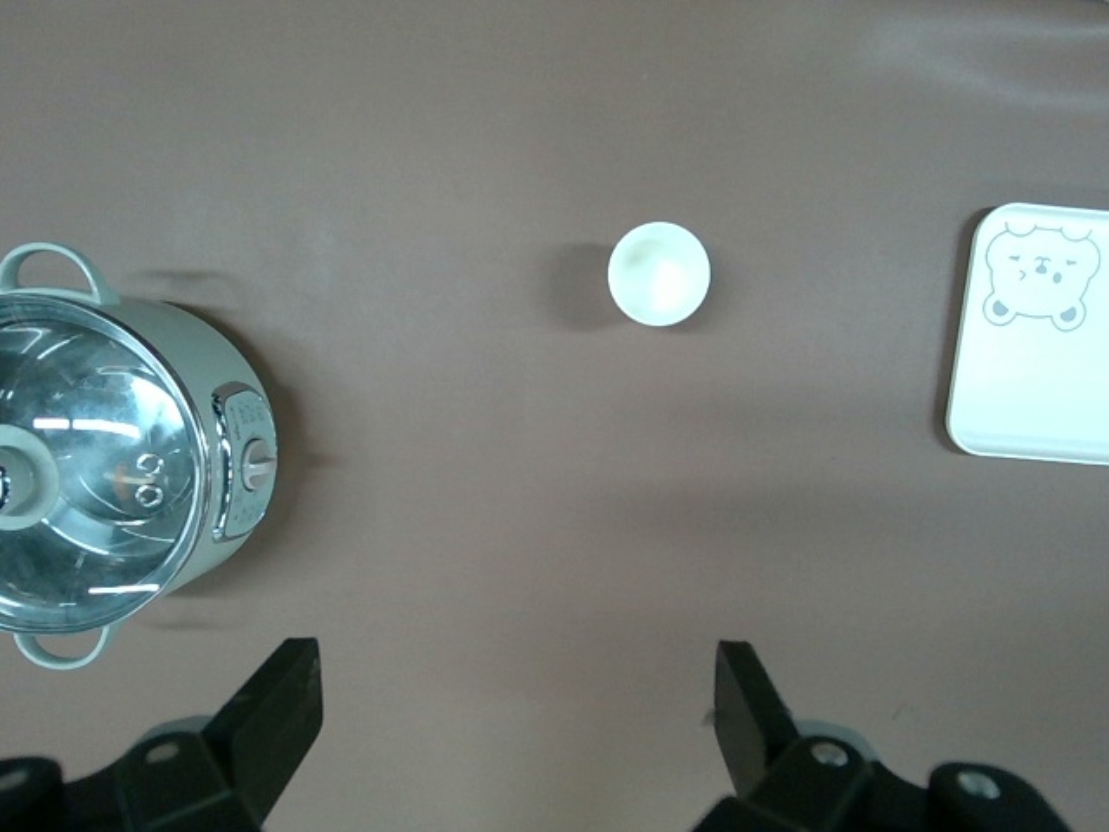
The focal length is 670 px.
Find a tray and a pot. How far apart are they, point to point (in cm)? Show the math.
Tray: at (1031, 347), depth ~ 59.7 cm
Pot: at (87, 468), depth ~ 54.9 cm
Offset in the image plane ~ 81.9 cm
Depth offset = 59.7 - 54.9 = 4.8 cm
Distance = sqrt(offset in the image plane**2 + depth offset**2) = sqrt(81.9**2 + 4.8**2) = 82.0 cm
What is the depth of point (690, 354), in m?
0.598
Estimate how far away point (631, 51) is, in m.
0.568
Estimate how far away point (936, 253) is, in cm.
59.0
